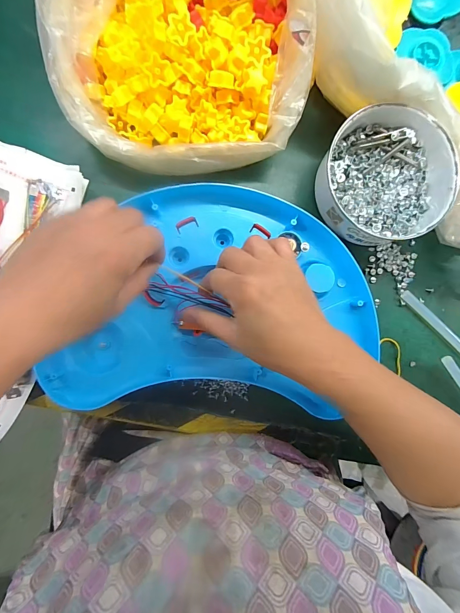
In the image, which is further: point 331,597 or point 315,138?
point 315,138

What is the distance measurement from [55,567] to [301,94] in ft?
1.393

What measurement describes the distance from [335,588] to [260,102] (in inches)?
15.58

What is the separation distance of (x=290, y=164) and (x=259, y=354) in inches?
9.91

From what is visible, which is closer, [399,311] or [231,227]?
[231,227]

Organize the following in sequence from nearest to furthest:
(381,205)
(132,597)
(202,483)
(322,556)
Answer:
(132,597), (322,556), (202,483), (381,205)

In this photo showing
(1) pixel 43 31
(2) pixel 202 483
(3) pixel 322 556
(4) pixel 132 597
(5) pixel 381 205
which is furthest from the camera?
(5) pixel 381 205

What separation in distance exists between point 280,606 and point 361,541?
0.220ft

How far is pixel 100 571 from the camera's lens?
0.170 m

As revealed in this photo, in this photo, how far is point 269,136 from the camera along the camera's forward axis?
0.312m

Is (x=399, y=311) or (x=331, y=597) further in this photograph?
(x=399, y=311)

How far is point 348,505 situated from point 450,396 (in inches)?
9.38

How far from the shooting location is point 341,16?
0.244 meters

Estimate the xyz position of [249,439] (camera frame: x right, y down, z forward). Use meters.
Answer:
(0.021, 0.147, 0.327)

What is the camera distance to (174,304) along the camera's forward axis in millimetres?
307

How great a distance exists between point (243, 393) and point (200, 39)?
36.3 cm

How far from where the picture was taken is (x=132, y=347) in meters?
0.307

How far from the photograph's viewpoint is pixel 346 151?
34.1 centimetres

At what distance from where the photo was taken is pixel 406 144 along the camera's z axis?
33.7 centimetres

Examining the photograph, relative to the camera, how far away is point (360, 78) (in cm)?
28.1

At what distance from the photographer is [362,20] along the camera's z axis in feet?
0.795

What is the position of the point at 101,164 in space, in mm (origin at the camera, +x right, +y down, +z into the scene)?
(-151, -166, 348)

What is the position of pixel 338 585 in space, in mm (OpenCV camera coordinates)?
(63, 163, 172)
